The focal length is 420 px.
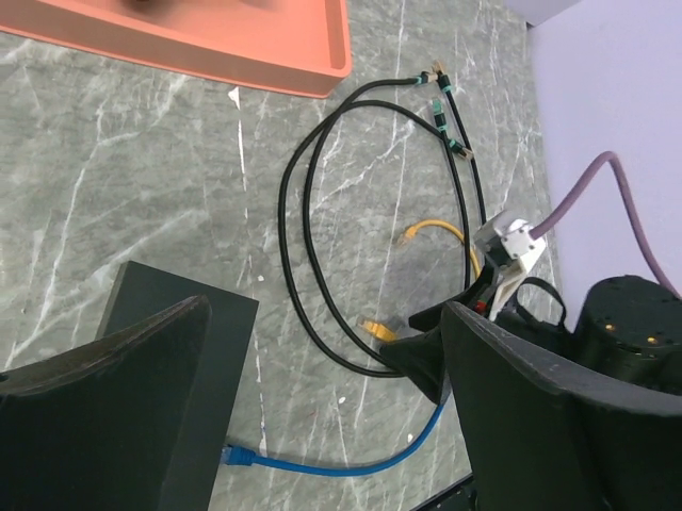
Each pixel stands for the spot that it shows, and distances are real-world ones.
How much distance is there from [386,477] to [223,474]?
0.591 ft

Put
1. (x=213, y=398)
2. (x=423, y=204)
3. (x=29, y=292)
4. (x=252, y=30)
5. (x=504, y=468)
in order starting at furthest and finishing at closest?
(x=423, y=204) → (x=252, y=30) → (x=213, y=398) → (x=29, y=292) → (x=504, y=468)

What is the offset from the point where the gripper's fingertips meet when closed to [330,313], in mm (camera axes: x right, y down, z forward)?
(-2, 35, 252)

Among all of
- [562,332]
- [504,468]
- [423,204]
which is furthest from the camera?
[423,204]

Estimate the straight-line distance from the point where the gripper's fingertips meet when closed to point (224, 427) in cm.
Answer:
19.8

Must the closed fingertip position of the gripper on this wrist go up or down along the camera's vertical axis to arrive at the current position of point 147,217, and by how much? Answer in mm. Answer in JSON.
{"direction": "up", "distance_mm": 48}

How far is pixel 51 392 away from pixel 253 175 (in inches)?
12.24

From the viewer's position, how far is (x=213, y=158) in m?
0.343

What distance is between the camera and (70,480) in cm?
7.6

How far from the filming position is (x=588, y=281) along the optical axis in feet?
2.427

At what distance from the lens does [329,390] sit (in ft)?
1.278

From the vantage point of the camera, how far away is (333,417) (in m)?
0.388

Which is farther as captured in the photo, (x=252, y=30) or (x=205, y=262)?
(x=252, y=30)

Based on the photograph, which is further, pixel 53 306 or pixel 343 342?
pixel 343 342

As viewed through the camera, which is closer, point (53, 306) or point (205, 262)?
point (53, 306)

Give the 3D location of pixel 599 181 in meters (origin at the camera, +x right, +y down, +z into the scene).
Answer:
(0.453, -0.134, 0.720)

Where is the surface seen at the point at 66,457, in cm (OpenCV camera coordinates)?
(-4.9, 3.6, 7.4)

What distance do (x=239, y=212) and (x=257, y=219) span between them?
18 mm

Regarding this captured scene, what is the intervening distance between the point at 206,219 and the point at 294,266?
0.090 m

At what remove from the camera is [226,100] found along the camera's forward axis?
0.357 m

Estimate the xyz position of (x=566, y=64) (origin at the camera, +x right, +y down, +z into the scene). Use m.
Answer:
(0.414, -0.354, 0.753)

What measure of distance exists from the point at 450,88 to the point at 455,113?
1.29 inches

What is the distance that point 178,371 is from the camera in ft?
0.407

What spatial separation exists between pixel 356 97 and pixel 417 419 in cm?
35.6

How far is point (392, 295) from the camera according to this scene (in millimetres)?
456

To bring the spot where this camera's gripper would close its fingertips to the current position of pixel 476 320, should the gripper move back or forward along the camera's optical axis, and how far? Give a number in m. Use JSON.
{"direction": "back", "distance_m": 0.031}

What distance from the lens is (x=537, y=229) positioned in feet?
1.064
